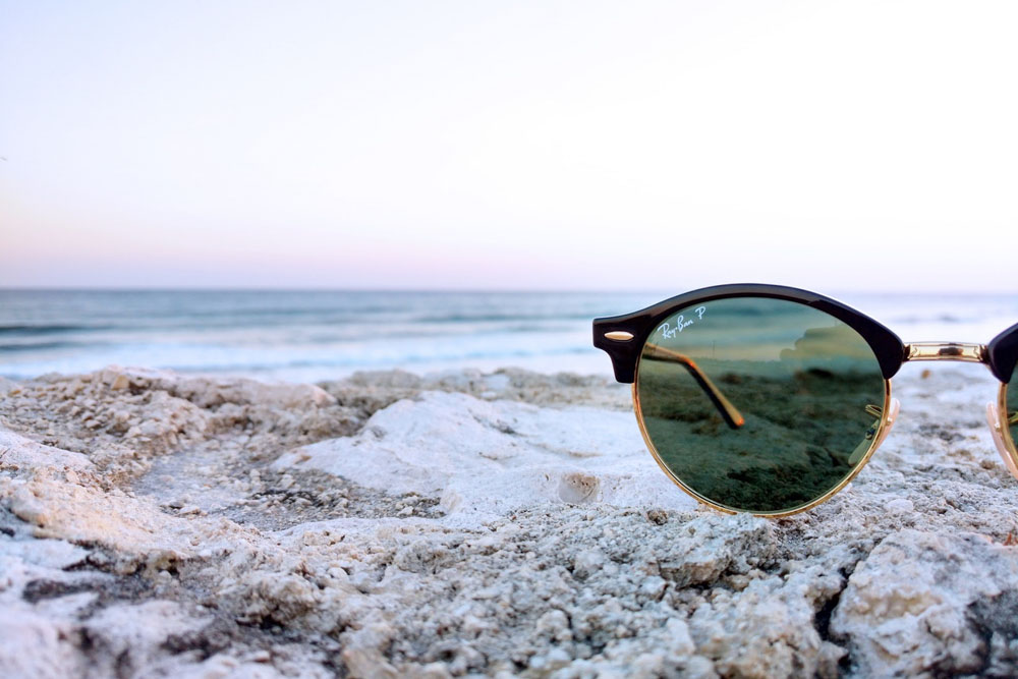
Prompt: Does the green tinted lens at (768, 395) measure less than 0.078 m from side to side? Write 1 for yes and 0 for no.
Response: 1

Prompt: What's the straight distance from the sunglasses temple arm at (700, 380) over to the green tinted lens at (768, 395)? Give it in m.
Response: 0.015 m

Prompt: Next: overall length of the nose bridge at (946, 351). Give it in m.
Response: 0.017 m

